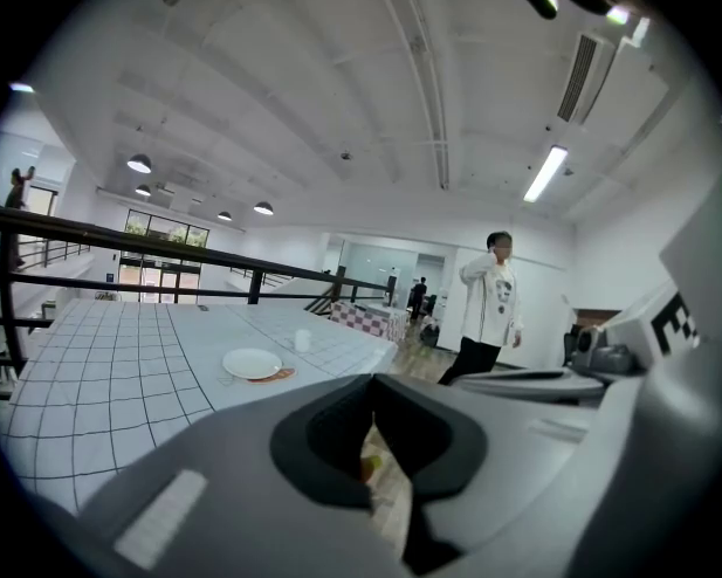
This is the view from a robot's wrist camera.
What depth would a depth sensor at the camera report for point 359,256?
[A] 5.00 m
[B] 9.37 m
A
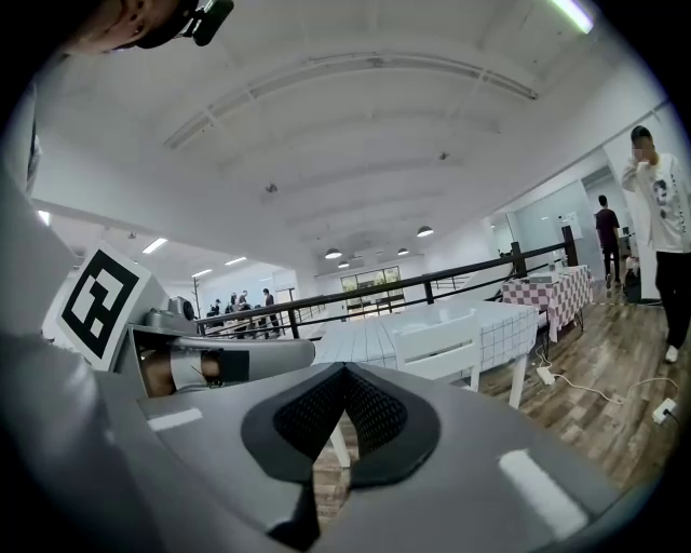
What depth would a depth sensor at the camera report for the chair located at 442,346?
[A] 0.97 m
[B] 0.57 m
B
